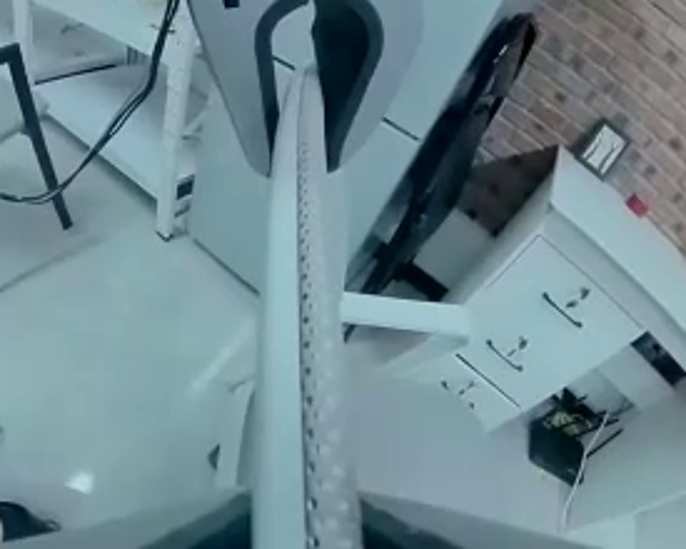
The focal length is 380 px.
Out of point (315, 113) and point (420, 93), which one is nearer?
point (315, 113)

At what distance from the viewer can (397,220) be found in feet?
3.01

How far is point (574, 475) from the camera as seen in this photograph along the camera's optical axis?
1.13 meters

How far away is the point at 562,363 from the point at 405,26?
2.836ft

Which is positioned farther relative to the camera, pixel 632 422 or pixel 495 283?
pixel 632 422

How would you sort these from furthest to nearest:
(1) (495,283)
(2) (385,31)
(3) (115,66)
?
(3) (115,66)
(1) (495,283)
(2) (385,31)

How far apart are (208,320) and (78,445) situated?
0.48 meters

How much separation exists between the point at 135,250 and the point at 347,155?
3.580 ft

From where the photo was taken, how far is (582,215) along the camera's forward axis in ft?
2.22

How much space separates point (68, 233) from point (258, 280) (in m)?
0.63

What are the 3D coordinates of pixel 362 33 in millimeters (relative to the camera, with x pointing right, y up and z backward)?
(11, 112, -162)

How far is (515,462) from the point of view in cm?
113.3

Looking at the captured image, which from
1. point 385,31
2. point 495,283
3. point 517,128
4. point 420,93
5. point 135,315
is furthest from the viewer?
point 517,128

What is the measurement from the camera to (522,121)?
108.8cm

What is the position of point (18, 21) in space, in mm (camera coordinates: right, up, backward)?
(-1185, 1003, -989)

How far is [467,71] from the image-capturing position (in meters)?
0.61

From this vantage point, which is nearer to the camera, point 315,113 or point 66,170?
point 315,113

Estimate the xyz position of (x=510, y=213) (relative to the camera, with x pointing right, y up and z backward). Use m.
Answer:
(0.564, 0.210, -1.234)

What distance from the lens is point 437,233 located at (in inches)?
53.28

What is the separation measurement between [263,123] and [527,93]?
1160 mm

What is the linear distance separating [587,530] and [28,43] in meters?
2.66

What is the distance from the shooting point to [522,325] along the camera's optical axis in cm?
82.0

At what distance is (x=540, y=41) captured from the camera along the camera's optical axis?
37.75 inches
